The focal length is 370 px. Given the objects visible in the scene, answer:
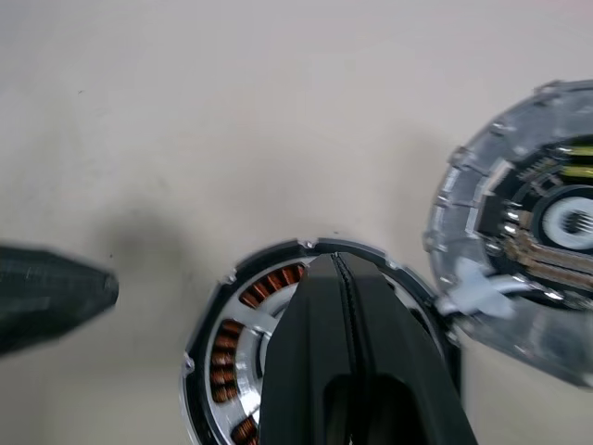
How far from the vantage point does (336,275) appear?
0.08m

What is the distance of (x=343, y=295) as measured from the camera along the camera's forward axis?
0.240 ft

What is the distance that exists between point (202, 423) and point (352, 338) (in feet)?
0.29

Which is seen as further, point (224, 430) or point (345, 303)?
point (224, 430)

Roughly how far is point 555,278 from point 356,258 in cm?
7.1

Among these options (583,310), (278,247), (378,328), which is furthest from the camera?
(278,247)

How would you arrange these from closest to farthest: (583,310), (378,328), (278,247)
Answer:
1. (378,328)
2. (583,310)
3. (278,247)

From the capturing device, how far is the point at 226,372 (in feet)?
0.44

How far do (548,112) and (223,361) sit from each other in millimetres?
141

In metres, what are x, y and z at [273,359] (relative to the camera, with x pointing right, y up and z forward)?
(-0.003, -0.024, 0.064)

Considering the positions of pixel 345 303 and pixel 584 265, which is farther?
pixel 584 265

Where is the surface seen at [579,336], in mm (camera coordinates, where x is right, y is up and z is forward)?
(85, -34, 107)

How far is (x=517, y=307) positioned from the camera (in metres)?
0.12

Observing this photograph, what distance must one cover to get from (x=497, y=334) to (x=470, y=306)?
0.01m

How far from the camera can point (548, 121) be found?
0.387 feet

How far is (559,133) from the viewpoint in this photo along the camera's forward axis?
11.7 cm

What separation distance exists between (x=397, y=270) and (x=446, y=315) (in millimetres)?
22

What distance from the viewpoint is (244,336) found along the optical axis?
0.14m

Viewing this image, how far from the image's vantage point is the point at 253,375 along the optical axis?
13.6 cm

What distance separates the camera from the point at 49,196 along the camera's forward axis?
21.4cm

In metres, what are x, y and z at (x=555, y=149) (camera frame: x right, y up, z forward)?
(0.086, 0.024, 0.118)

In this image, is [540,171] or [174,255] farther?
[174,255]

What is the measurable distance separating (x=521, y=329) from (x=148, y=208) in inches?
7.05
